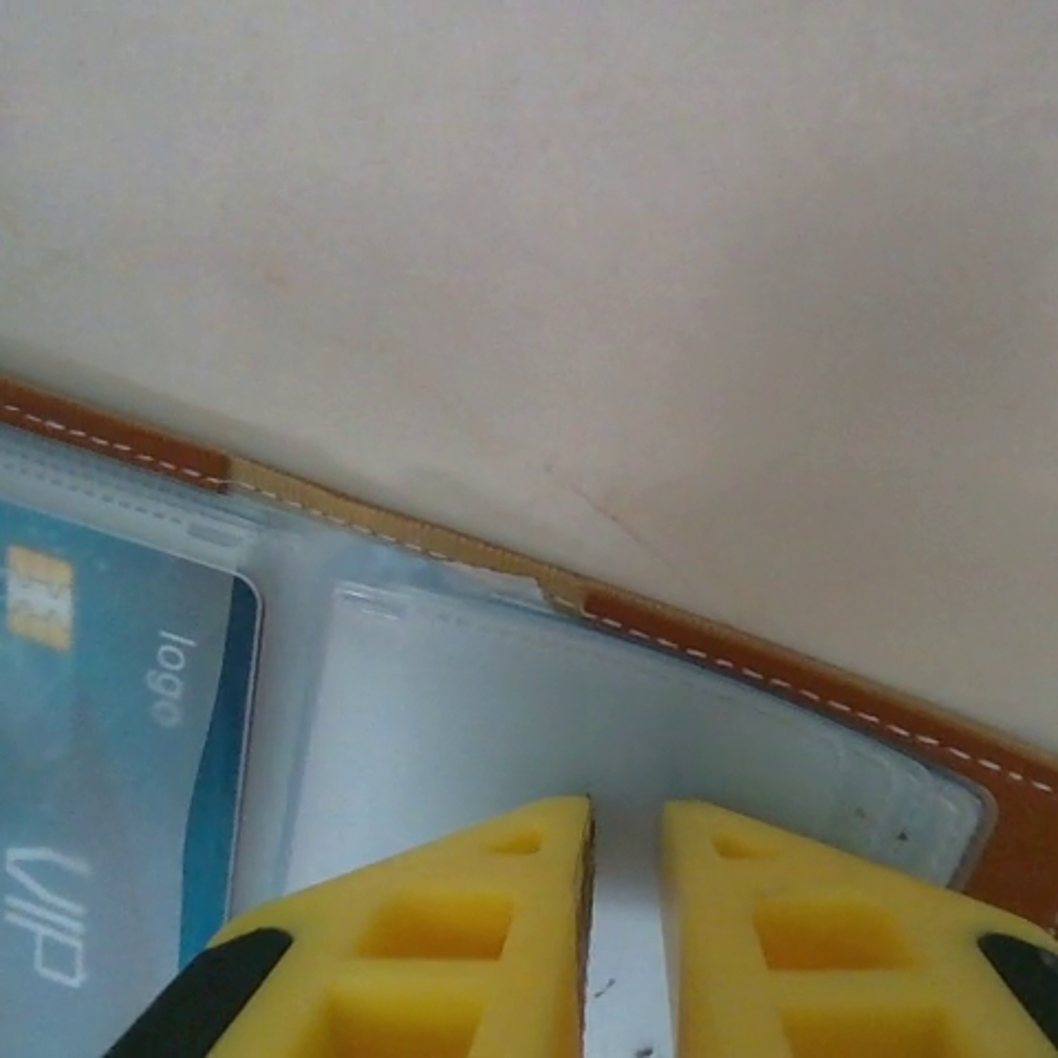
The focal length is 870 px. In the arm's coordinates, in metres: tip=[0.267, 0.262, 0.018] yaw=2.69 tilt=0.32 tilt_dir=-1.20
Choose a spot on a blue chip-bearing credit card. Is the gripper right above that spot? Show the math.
Blue chip-bearing credit card: at (84, 655)
Spot straight below the gripper: (629, 838)
Error right in the image ≈ -0.062 m
Error up in the image ≈ 0.018 m
Image right, in the arm's axes = (cos(yaw), sin(yaw)) = (cos(2.69), sin(2.69)) = (-0.900, 0.436)
Image up, in the arm's axes = (-sin(yaw), cos(yaw)) = (-0.436, -0.900)
Move = error right × image right + error up × image up = -0.062 × (-0.900, 0.436) + 0.018 × (-0.436, -0.900) = (0.048, -0.043) m
Goal = tip + move = (0.267, 0.262) + (0.048, -0.043) = (0.315, 0.219) m
Length of the move = √(0.048² + (-0.043)²) = 0.064 m
Lined up (within 0.02 m)? 0.064 ≥ 0.02, so no
